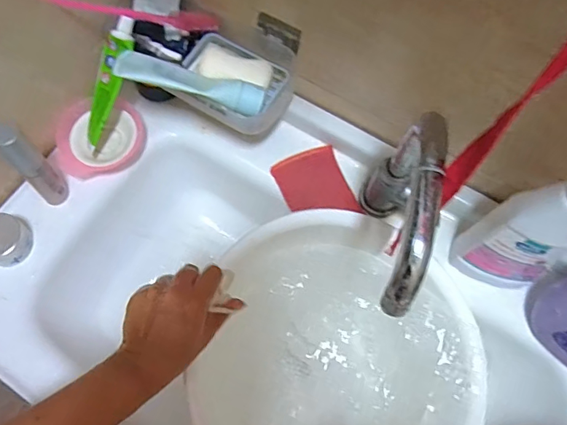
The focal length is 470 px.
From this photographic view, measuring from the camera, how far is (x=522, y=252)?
0.50m

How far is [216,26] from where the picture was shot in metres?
0.59

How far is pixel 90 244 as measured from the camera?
60.3 cm

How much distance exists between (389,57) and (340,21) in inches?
2.58

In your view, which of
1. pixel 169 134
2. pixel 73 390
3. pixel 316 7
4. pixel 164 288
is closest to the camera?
pixel 73 390

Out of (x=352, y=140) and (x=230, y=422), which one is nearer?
(x=230, y=422)

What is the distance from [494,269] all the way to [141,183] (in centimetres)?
45.9

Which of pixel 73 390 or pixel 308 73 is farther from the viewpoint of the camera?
pixel 308 73

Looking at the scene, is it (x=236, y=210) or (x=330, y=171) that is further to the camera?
(x=236, y=210)

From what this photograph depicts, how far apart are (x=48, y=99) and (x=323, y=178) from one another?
1.182ft

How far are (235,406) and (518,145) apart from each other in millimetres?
424

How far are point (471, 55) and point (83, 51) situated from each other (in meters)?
0.44

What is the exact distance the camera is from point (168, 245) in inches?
27.58

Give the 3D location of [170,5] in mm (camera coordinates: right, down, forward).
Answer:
(-144, -261, 583)

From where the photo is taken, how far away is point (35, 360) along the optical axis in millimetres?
543

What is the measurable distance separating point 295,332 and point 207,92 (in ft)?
1.02

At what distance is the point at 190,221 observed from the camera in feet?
2.35

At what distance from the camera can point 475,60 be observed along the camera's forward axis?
18.13 inches

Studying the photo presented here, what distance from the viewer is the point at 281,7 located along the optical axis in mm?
534

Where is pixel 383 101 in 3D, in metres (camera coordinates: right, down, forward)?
(0.117, -0.133, 0.581)

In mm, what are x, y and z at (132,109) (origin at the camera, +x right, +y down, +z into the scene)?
(-208, -143, 627)

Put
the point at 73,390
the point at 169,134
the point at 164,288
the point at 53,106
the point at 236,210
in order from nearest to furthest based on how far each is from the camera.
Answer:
the point at 73,390
the point at 164,288
the point at 53,106
the point at 169,134
the point at 236,210

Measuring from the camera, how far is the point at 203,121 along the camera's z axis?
2.129 ft
